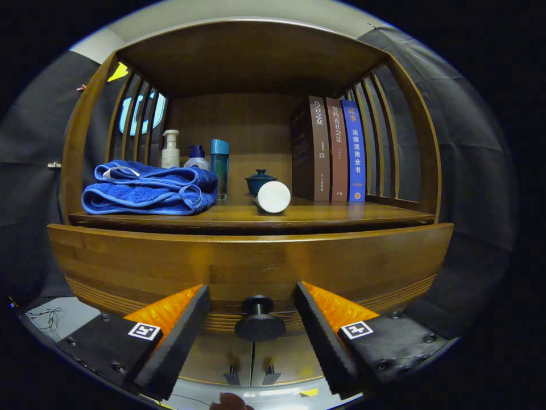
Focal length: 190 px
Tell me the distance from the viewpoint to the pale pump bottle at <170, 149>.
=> 35.5 centimeters
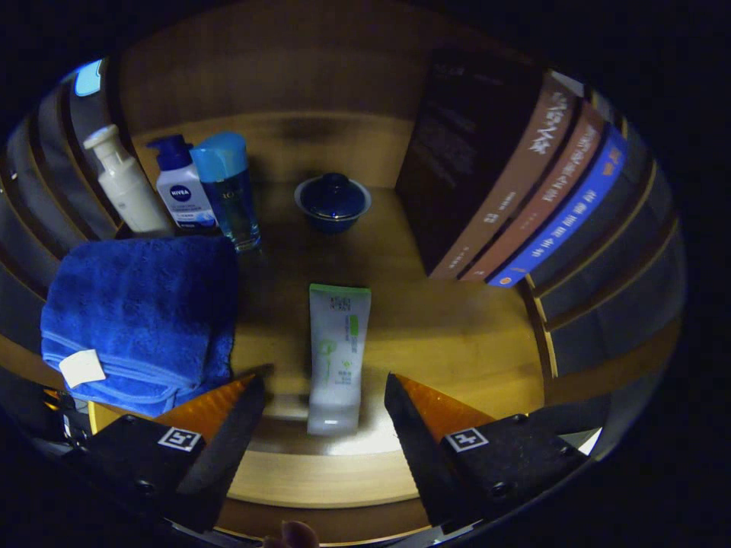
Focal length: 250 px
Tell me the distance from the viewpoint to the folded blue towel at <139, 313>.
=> 11.6 centimeters
